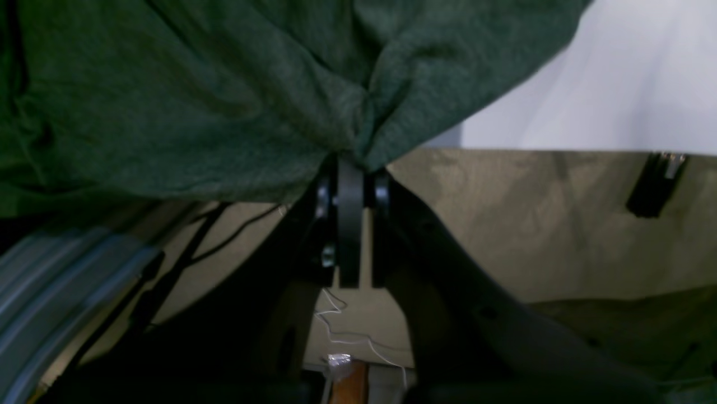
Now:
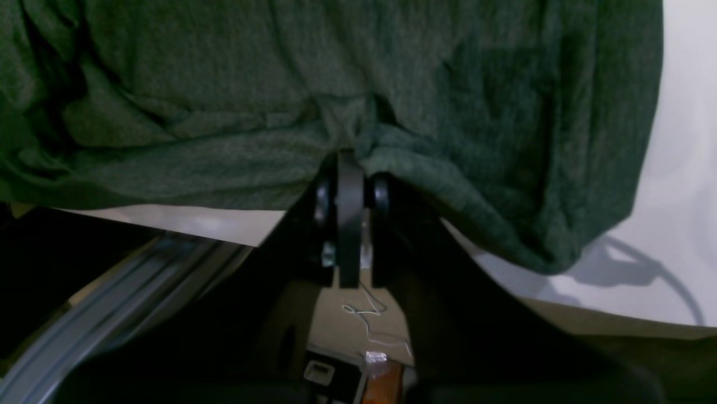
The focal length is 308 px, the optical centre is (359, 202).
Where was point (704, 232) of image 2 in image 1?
[652, 41]
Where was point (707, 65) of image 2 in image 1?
out of view
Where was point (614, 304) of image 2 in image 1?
[579, 145]
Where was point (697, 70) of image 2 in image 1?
out of view
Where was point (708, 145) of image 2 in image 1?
out of view
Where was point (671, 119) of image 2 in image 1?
out of view
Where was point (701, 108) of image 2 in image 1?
out of view
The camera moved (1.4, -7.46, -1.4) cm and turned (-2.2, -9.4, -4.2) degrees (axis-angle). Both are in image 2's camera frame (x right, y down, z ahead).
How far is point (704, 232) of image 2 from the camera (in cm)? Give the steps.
Match in image 1: (652, 41)
Lens distortion: too large to triangulate
Depth ≈ 11.7 cm
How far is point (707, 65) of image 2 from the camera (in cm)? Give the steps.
Match in image 1: out of view, so can't triangulate
Depth ≈ 9.1 cm
